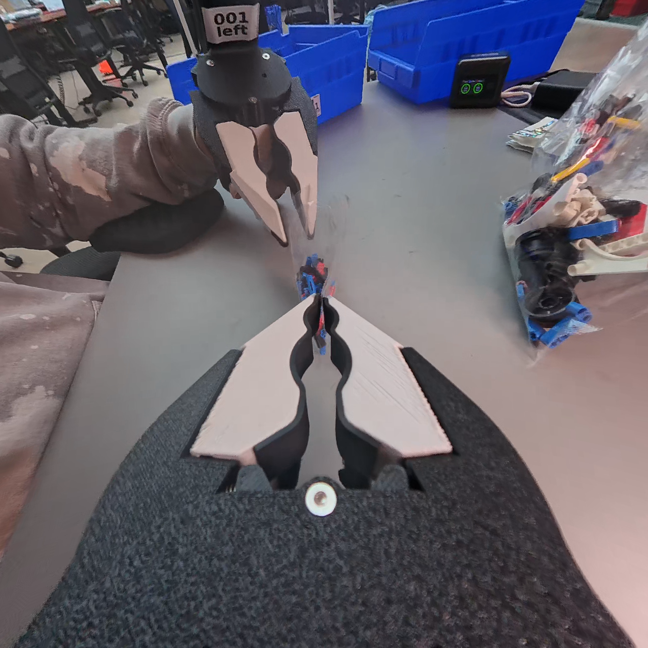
Input: Given point x=219, y=304 and point x=627, y=530, return the one farther from the camera.
Output: point x=219, y=304
Input: how far behind point x=248, y=463, depth-wise, is point x=577, y=57 (millimeters)?
Output: 2438 mm
Input: Which would the camera see as farther away: the bag located at x=312, y=277 or point x=257, y=223?
Output: point x=257, y=223
Input: How far away does point x=562, y=266 sit from the point where this was shot (millimeters)?
Output: 189 mm
Input: distance from camera to point x=125, y=242 (millimeters)?
Output: 320 mm
Input: how far apart point x=627, y=530 and the bag located at x=312, y=277
Use millimeters.
Output: 208 mm
Input: Give an estimate of the distance between point x=257, y=223 and point x=219, y=304. Use millimeters.
Output: 127 mm
